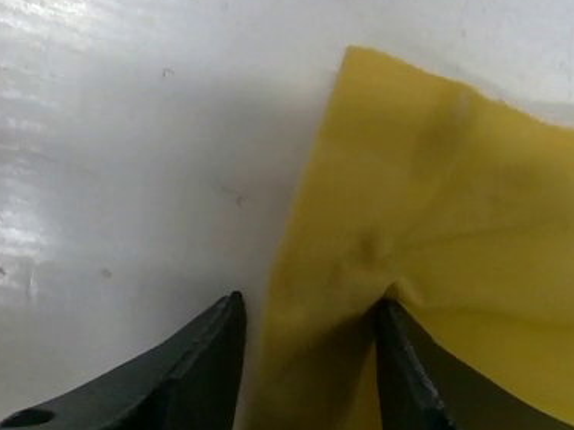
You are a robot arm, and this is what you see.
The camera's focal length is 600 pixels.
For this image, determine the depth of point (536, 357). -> roughly 16.8 cm
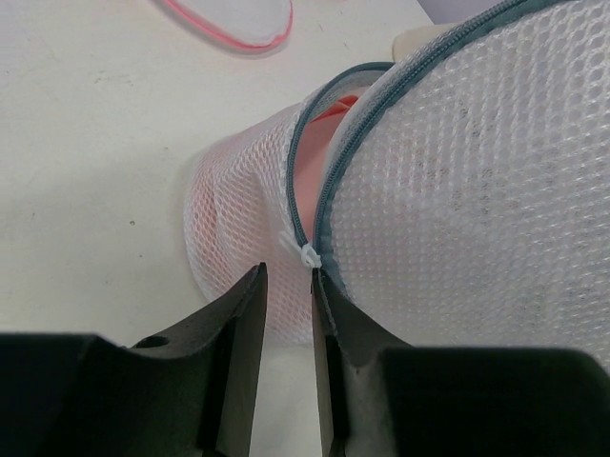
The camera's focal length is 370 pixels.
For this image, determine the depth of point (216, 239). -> roughly 21.4 cm
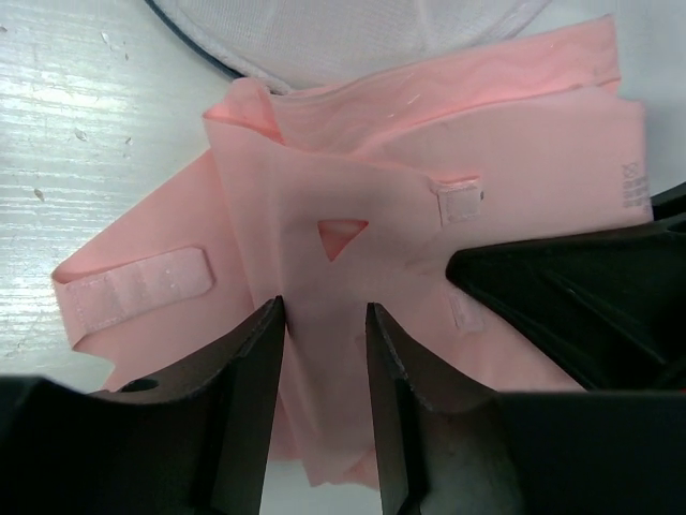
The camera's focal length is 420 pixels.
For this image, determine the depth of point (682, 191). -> roughly 14.8 cm
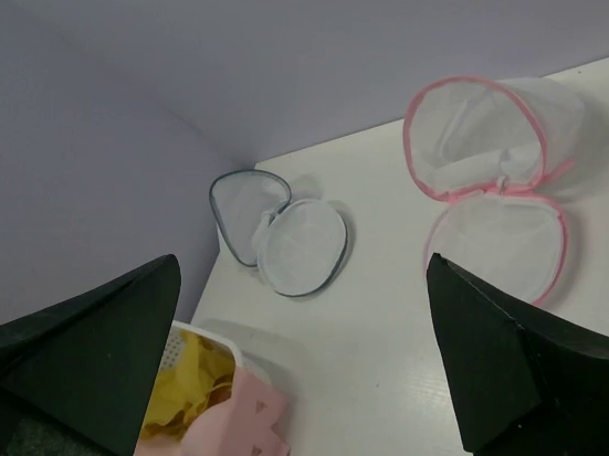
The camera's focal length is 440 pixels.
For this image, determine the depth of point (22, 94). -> roughly 76.1 cm
